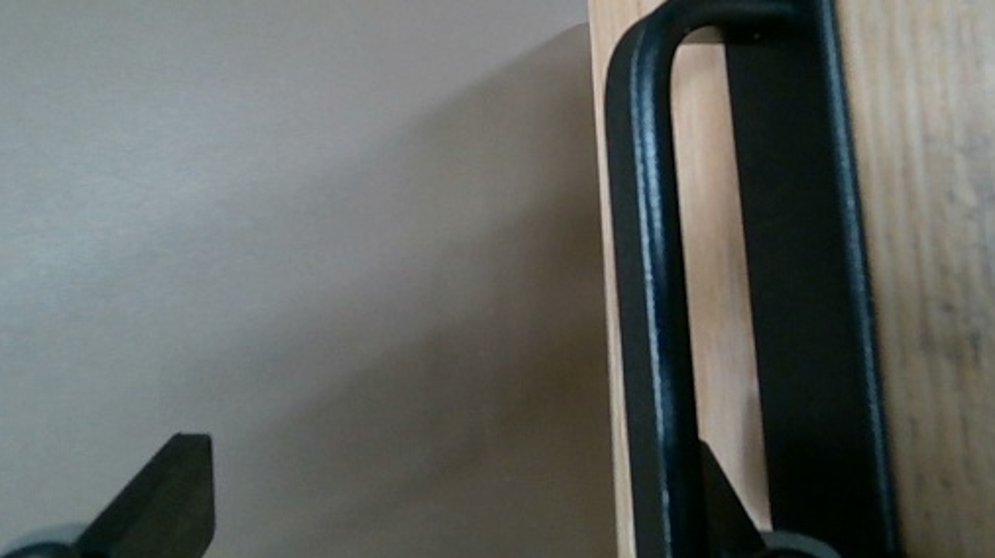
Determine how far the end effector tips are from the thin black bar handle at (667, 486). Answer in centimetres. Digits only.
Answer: 6.5
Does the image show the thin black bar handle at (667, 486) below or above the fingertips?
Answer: below
